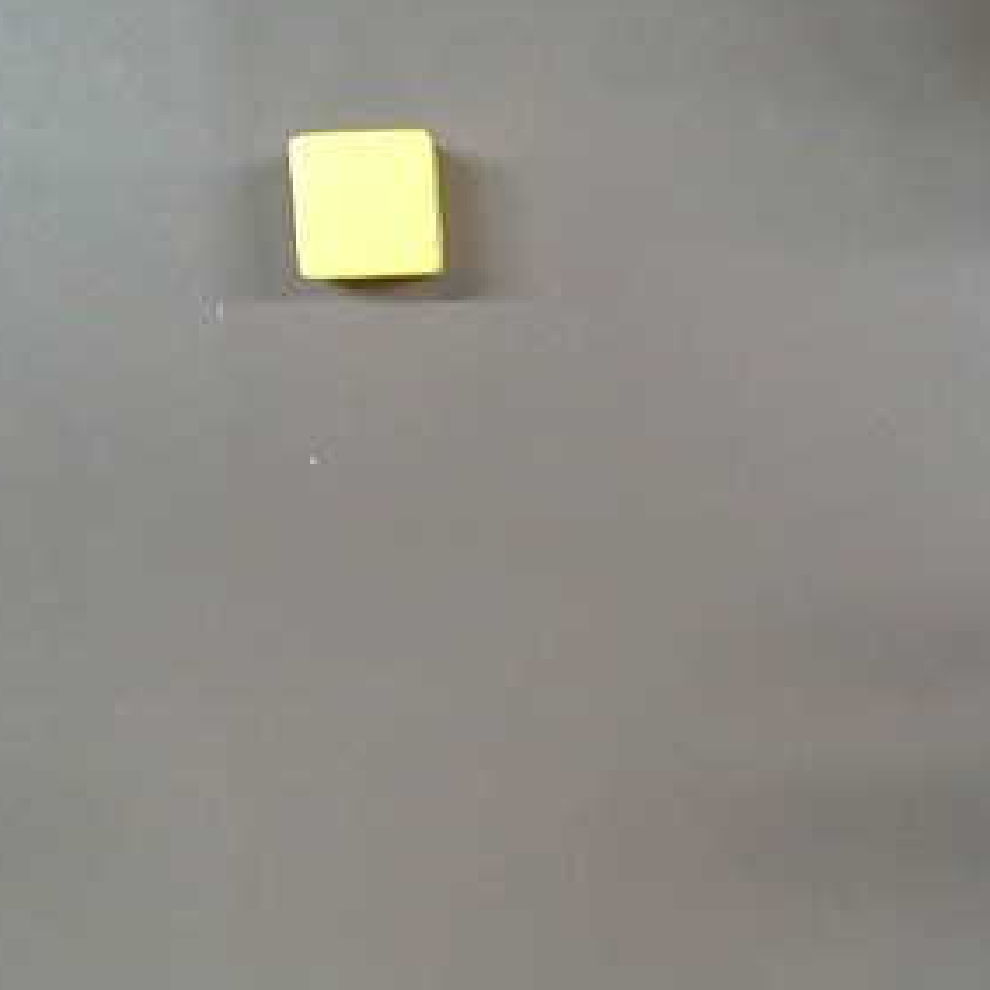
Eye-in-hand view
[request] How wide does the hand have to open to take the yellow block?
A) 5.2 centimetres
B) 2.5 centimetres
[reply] A
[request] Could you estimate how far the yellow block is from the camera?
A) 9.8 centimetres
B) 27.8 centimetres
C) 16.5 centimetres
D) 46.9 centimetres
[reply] D
